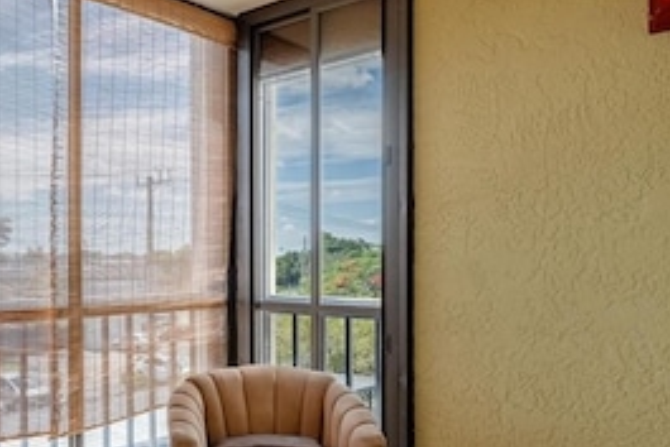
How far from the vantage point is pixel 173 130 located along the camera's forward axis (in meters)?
3.35

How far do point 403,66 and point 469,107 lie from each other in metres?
0.36

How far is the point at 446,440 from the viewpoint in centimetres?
316

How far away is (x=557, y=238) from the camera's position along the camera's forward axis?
298 centimetres

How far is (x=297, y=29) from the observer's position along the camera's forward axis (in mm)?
3659

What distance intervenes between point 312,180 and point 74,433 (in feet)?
5.81

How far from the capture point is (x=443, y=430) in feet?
10.4

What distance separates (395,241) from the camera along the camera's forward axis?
3.28m

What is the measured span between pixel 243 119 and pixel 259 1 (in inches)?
24.7

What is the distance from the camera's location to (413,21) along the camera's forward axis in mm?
3322

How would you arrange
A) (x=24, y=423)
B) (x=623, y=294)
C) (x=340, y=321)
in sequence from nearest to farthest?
(x=24, y=423) < (x=623, y=294) < (x=340, y=321)

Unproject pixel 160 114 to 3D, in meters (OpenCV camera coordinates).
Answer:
(-0.90, -0.55, 3.27)

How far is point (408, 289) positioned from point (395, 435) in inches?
27.3

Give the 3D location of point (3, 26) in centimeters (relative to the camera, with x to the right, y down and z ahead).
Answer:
(-134, -81, 246)

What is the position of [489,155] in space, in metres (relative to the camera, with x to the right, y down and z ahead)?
(0.60, -0.28, 3.13)

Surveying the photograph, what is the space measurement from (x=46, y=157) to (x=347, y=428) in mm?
1682

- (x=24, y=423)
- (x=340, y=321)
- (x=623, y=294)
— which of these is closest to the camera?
(x=24, y=423)

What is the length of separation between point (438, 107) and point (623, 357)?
1265mm

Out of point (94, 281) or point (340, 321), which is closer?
point (94, 281)

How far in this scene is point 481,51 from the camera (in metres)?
3.17

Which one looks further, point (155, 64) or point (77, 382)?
point (155, 64)

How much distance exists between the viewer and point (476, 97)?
3.17 m
